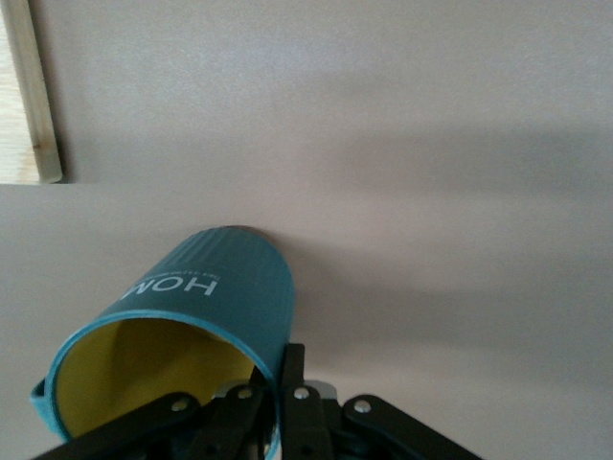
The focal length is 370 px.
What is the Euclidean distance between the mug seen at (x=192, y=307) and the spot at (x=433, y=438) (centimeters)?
My estimate is 7.9 cm.
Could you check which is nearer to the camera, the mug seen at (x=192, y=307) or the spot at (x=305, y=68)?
Pretty sure it's the mug seen at (x=192, y=307).
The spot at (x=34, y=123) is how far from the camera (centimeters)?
Somewhere near 19.7 cm.
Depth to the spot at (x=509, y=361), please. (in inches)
The spot at (x=509, y=361) sits about 8.1 in away.
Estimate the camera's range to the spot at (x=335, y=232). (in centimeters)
It's 20.0 cm away.
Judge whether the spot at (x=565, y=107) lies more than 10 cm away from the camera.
Yes.
